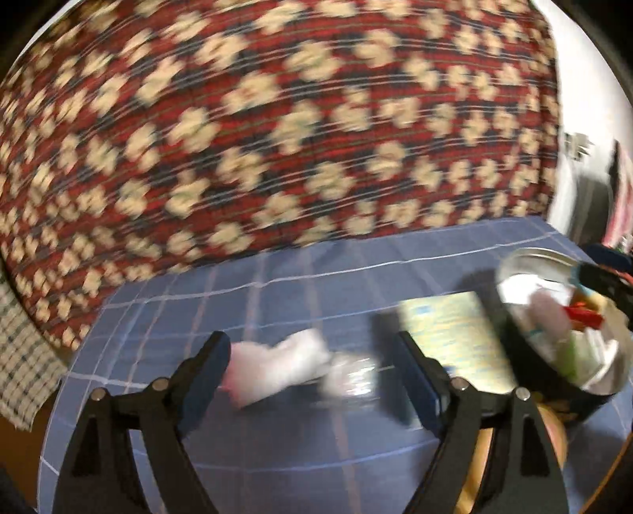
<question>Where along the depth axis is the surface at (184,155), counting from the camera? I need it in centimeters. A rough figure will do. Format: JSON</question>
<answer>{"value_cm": 31}</answer>
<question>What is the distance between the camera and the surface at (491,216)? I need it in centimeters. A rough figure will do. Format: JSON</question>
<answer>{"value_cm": 48}</answer>
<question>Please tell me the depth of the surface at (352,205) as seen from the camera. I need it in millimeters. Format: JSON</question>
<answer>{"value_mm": 421}</answer>
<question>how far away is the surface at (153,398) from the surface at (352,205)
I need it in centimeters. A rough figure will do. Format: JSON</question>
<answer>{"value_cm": 42}</answer>
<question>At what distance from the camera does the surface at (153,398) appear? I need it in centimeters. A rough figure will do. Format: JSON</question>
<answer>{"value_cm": 6}</answer>
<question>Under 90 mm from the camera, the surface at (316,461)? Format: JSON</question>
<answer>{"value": false}</answer>
